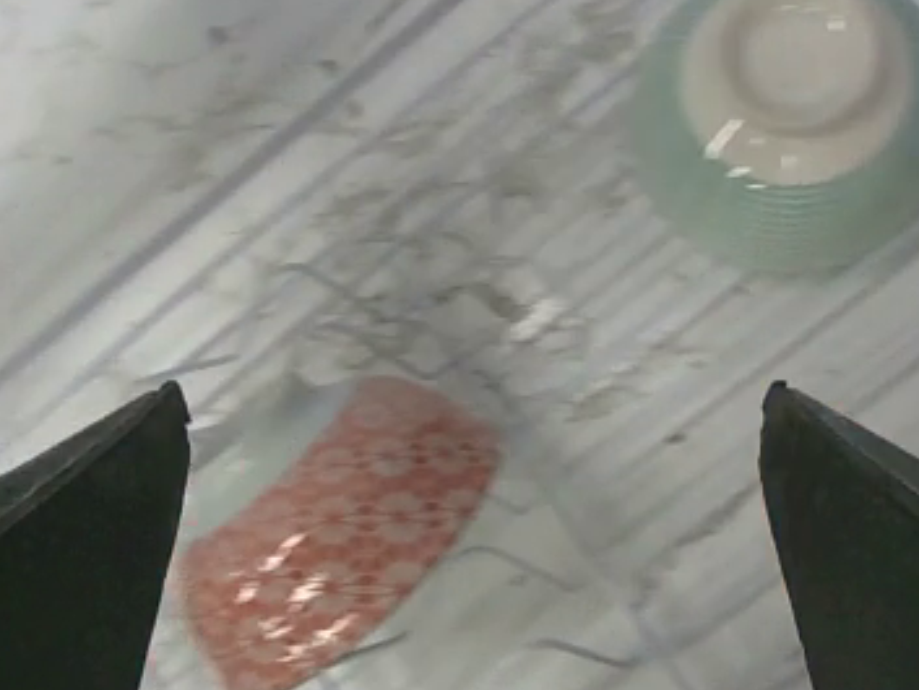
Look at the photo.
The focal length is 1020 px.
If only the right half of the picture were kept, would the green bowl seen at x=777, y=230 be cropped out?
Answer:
No
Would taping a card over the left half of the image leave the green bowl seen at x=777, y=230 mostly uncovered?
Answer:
Yes
